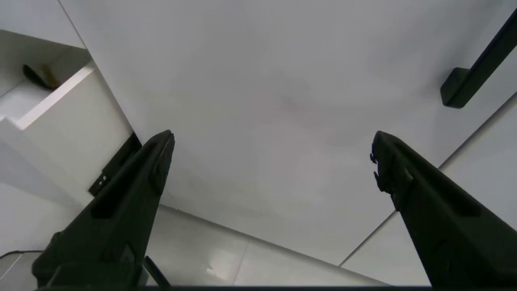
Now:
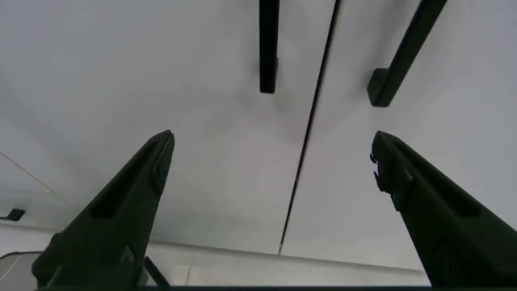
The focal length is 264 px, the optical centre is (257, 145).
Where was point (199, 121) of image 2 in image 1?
[353, 110]
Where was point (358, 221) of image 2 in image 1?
hidden
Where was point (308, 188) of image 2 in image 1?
hidden
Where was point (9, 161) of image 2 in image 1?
[136, 120]
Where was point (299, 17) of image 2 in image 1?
out of view
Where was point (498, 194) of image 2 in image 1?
out of view
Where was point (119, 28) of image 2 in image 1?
[336, 11]
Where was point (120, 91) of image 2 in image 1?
[294, 70]
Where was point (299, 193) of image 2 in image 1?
hidden
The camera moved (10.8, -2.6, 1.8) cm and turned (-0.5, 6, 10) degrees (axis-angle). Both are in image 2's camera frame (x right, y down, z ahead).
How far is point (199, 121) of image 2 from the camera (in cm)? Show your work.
Match in image 1: (353, 110)
Lens distortion: small
Corrected for the turn = (353, 110) rotated by (0.5, -6, -10) degrees = (316, 95)
Shift in x = 316 - 199 = 117 px
Pixels from centre = 316 - 257 = 59 px
Depth = (focal length * move right - pixels from centre * move ahead) / shift = (264 * 10.8 - 59 * 1.8) / 117 = (2851.2 - 106.2) / 117 = 2745 / 117 = 23.5 cm
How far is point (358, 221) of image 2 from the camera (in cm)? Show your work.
Match in image 1: hidden, so can't triangulate
Depth: about 37.6 cm
